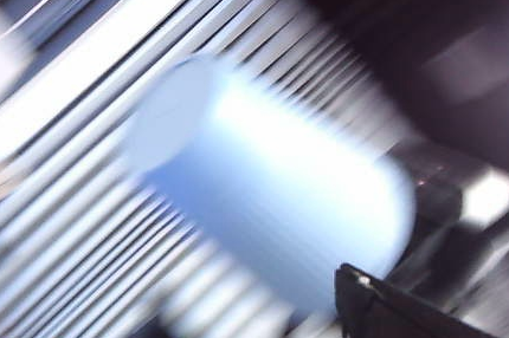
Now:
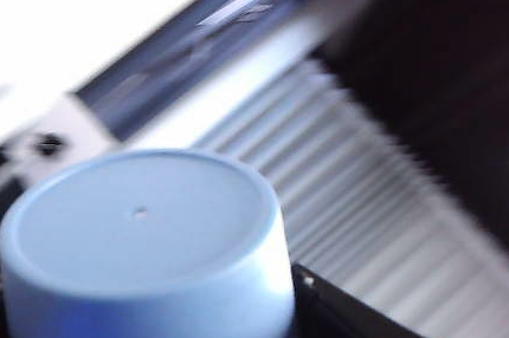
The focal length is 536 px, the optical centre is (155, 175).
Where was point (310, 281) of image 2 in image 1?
on the gripper
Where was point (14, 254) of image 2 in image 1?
moved
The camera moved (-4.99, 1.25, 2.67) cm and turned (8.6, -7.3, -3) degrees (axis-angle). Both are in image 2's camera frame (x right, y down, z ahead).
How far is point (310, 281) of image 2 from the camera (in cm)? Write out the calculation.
Same point in image 1: it moves with the camera, so can't triangulate
Depth ~ 11.9 cm
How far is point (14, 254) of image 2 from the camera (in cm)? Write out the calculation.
Same point in image 1: it moved, so can't triangulate
Depth ~ 9.9 cm
